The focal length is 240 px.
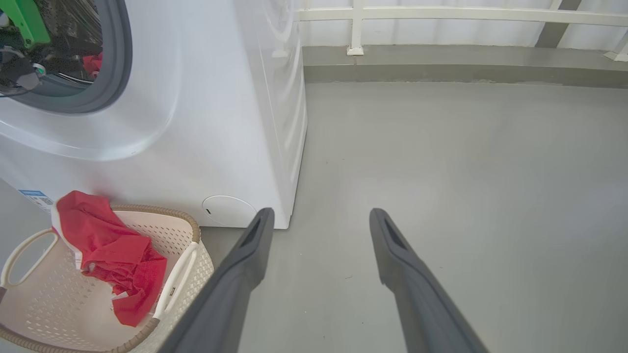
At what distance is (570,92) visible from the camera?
899 mm

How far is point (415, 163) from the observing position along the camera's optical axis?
26.67 inches

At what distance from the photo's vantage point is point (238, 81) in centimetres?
28.4

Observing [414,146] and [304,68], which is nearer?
[414,146]

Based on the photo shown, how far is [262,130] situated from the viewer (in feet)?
1.107

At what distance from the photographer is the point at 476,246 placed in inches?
19.59

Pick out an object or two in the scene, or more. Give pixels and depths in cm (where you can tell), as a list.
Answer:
- machine (221, 122): 33.0 cm
- white railing (441, 12): 94.0 cm
- blue sticker (35, 198)
- basket (191, 230)

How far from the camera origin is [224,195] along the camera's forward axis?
44.6 cm

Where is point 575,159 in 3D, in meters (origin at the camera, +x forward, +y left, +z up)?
(0.652, -0.749, 0.105)

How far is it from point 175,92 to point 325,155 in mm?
467

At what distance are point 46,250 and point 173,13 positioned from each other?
0.463 metres

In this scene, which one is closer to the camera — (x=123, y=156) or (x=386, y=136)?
(x=123, y=156)

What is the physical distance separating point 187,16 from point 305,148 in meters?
0.517

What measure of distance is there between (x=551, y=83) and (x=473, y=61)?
34.4cm

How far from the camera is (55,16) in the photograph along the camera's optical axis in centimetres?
50.0

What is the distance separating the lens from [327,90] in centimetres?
100.5

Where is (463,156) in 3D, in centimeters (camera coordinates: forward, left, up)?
(68.8, -43.6, 11.5)

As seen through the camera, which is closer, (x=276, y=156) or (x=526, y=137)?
(x=276, y=156)
